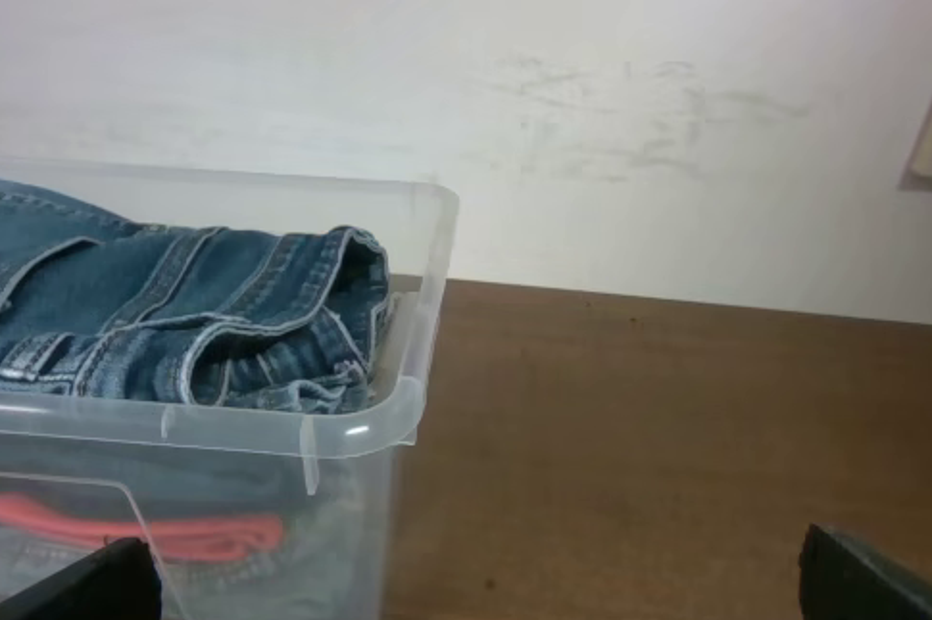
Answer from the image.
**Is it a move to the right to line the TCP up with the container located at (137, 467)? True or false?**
false

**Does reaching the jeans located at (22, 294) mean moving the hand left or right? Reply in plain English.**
I'm going with left.

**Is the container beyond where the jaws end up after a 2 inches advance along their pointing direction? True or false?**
true

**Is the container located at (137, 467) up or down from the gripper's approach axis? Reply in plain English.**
You'd move down.

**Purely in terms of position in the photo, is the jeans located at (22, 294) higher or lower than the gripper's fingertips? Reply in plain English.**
The jeans located at (22, 294) is higher in the photo.

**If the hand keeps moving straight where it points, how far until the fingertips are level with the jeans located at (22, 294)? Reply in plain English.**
It's 6.4 inches.

